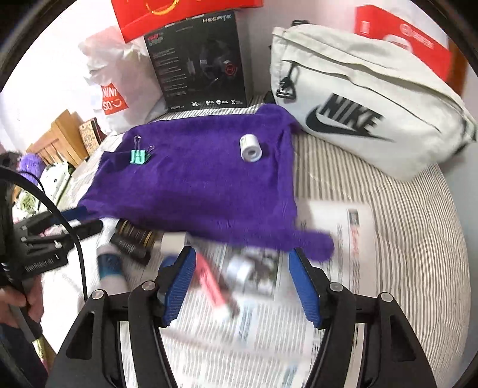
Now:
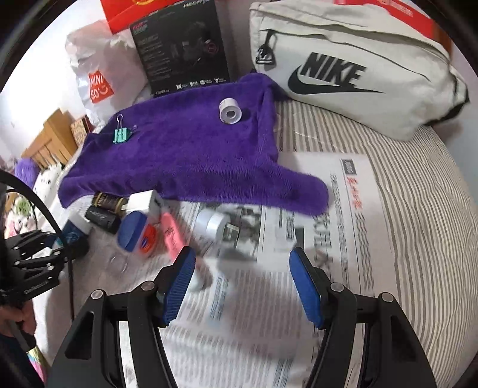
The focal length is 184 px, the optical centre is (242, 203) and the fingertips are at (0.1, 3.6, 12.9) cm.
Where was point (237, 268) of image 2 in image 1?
[259, 302]
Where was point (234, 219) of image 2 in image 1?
[257, 264]
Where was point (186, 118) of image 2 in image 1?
[205, 148]
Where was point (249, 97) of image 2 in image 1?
[268, 133]
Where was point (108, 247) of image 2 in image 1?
[140, 277]
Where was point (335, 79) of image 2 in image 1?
[352, 124]
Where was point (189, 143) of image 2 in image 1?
[210, 178]
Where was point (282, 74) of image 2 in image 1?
[301, 109]
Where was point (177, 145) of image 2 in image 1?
[198, 180]
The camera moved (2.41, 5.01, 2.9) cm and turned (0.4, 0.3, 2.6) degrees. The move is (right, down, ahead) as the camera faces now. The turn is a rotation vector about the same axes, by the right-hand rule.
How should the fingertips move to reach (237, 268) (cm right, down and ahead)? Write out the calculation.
In image 1: (259, 302)
Lens distortion: too large to triangulate
Estimated depth ≈ 13.4 cm
Right of the camera ≈ -0.4 cm
Down from the camera ≈ 5.0 cm
From the fingertips = (right, down, depth) − fingertips = (-0.4, 5.0, 13.4) − (0.1, 3.6, 12.9) = (-0.5, 1.4, 0.5) cm
Between the fingers? maybe
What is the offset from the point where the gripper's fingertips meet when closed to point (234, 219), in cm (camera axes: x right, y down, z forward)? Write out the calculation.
In image 1: (257, 264)
Lens distortion: small
Without the rotation = (257, 264) rotated by (-0.4, -0.3, -2.6) degrees = (259, 265)
Parallax in y = 265 − 219 = 46 px
Pixels from centre = 265 − 203 = 62 px
Depth = (focal length × move down − pixels from centre × move ahead) / parallax = (184 × 5.01 − 62 × 2.9) / 46 = (921.84 − 179.8) / 46 = 742.04 / 46 = 16.1 cm
Right of the camera = (x − centre x) × depth / focal length = (234 − 242) × 16.1 / 184 = -0.7 cm
Down from the camera = (y − centre y) × depth / focal length = (219 − 203) × 16.1 / 184 = 1.4 cm
From the fingertips = (right, down, depth) − fingertips = (-0.7, 1.4, 16.1) − (0.1, 3.6, 12.9) = (-0.8, -2.2, 3.2) cm
Between the fingers? no
